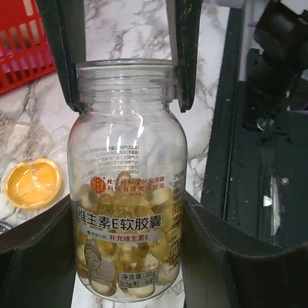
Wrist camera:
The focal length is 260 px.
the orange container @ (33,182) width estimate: 8 centimeters
